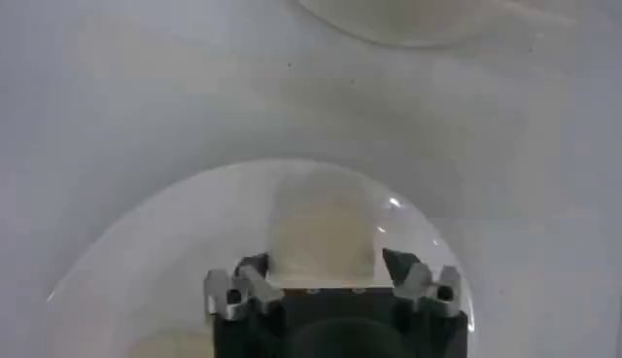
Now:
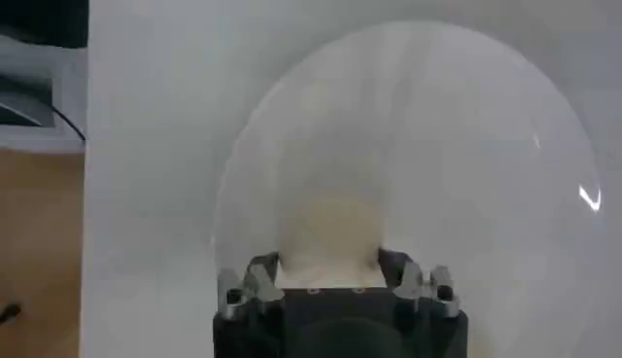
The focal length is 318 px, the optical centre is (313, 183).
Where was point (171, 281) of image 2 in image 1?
out of view
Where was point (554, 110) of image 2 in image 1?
[439, 255]
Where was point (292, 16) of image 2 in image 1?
[164, 131]
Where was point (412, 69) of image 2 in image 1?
[288, 203]
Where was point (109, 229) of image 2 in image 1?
out of view
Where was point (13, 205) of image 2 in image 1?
out of view
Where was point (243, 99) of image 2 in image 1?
[94, 220]
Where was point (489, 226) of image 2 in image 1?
out of view
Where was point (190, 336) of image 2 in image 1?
out of view
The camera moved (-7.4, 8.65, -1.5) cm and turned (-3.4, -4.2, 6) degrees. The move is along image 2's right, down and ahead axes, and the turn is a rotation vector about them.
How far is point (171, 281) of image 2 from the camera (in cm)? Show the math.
In image 1: out of view, so can't triangulate
Estimated depth ≈ 22.6 cm
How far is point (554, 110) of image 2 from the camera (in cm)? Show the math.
In image 1: (439, 255)
Lens distortion: small
With the camera's turn undone = (439, 255) rotated by (3.4, 4.2, -6) degrees = (471, 222)
Disparity in y = 222 − 110 = 112 px
Pixels from centre = 222 − 183 = 39 px
Depth = (focal length × move down − pixels from centre × move ahead) ÷ disparity = (318 × 8.65 − 39 × (-1.5)) ÷ 112 = (2750.7 − (-58.5)) ÷ 112 = 2809.2 ÷ 112 = 25.1 cm
